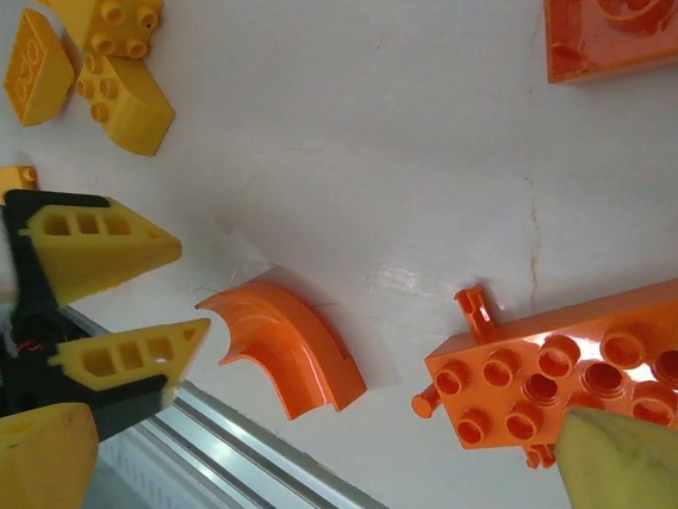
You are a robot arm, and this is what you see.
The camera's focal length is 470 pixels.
### Please tell me the depth of the orange studded plate seen at (563, 374) as seen from the camera. (Unit: inches)
4.9

### Farther one, the spot at pixel (460, 67) or the spot at pixel (298, 390)?
spot at pixel (298, 390)

### From the camera, how far is the metal rail seen at (262, 441) in inches?
9.6

